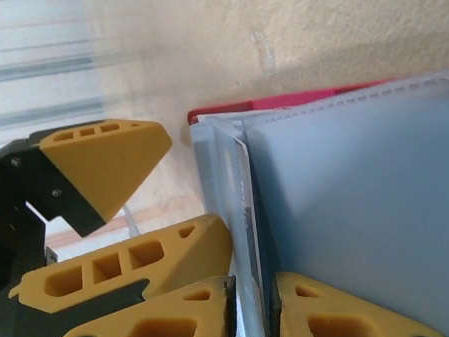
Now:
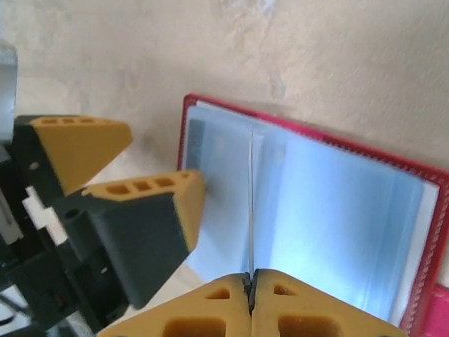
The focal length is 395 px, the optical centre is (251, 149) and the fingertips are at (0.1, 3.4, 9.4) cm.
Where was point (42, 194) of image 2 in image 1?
[75, 223]
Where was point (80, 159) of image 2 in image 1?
[110, 176]
